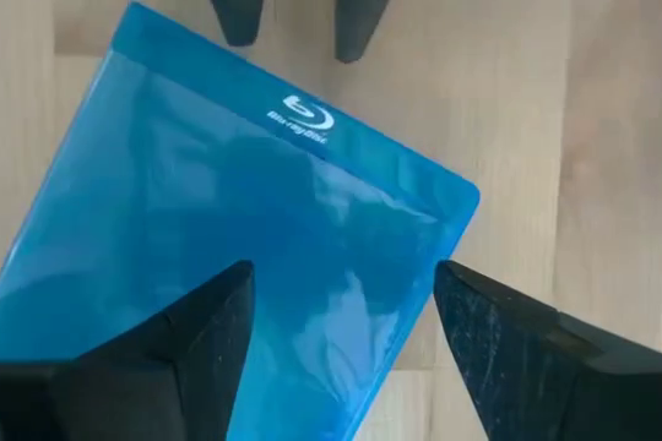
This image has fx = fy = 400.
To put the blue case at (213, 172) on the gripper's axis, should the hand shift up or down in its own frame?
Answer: up
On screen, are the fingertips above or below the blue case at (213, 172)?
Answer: below
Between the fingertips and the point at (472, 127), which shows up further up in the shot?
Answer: the point at (472, 127)
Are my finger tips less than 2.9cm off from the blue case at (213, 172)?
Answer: no
